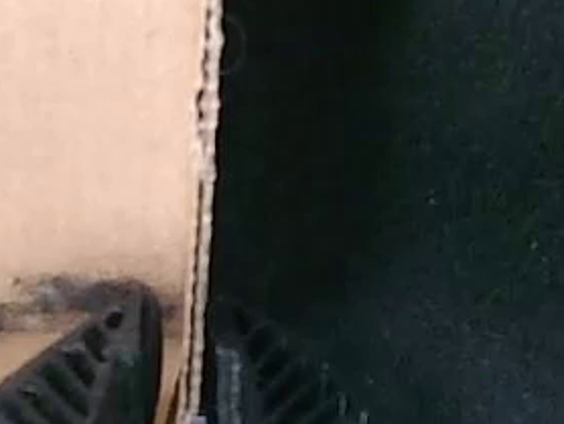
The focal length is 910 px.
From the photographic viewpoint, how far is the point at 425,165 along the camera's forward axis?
0.150 m

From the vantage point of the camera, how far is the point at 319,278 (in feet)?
0.505

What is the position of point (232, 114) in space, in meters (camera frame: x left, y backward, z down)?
(0.008, -0.148, -0.016)

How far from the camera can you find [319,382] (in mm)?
114

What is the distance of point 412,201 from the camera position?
0.151 meters

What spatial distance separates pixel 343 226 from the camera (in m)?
0.152

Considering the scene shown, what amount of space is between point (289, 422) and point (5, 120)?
0.224 ft

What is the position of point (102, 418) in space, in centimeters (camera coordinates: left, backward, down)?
(2.2, -11.4, 2.6)

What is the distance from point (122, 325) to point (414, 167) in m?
0.054

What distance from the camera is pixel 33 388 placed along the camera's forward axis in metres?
0.113

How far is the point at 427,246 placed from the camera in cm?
15.3

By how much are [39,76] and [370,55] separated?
0.171ft

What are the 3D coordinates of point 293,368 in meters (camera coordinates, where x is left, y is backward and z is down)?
(-0.001, -0.118, 0.020)

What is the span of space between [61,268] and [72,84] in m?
0.030

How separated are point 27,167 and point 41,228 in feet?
0.033

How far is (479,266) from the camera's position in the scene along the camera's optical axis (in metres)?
0.154

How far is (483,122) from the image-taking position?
14.9 cm

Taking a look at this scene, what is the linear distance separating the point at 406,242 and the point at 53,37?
0.065 meters
